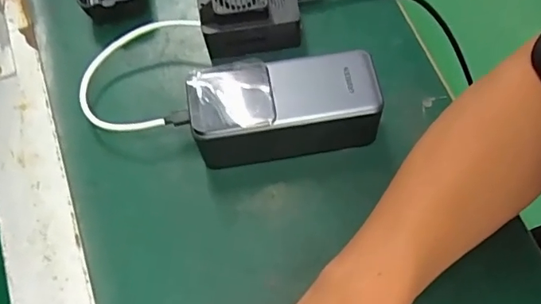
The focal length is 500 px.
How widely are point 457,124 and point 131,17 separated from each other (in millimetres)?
290

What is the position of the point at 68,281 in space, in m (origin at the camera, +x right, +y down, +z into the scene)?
(-0.133, 0.087, 0.344)

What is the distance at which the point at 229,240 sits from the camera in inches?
13.62

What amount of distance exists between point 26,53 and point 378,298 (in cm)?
33.9

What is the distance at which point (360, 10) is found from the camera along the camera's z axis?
43.5cm

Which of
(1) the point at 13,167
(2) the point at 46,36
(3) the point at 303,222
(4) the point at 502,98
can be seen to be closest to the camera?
(4) the point at 502,98

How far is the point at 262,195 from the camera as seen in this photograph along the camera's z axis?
0.36 meters

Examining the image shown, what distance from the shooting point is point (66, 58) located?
1.377 ft

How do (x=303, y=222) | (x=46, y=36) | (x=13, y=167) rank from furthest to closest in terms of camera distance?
(x=46, y=36) → (x=13, y=167) → (x=303, y=222)

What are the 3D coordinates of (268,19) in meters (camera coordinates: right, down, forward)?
(0.000, -0.100, 0.389)

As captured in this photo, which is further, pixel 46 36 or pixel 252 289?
pixel 46 36

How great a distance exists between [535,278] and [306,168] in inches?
7.04

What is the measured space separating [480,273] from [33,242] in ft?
1.00

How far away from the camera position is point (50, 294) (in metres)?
0.34

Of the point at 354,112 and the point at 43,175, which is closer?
the point at 354,112

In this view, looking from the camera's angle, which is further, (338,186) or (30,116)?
(30,116)

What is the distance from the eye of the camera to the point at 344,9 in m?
0.43

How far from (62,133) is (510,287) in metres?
0.34

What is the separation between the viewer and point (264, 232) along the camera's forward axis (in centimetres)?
34.7

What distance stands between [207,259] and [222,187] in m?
0.05

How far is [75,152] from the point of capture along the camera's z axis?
0.38 metres

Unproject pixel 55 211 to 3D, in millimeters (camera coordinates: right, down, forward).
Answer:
(-149, 43, 367)

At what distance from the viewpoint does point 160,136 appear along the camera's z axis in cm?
37.1
